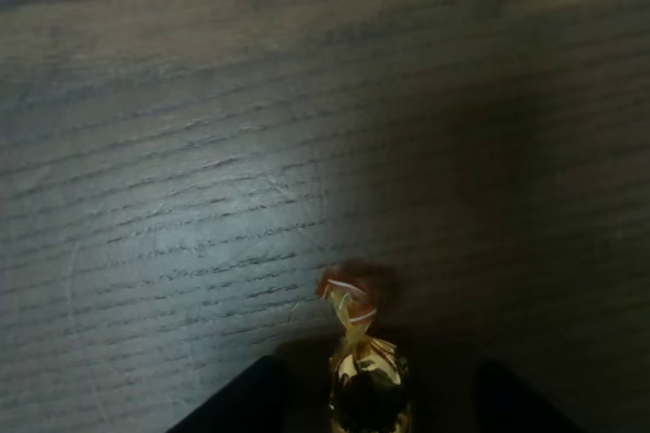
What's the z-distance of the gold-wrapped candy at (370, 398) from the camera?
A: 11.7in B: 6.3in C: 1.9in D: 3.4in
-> D
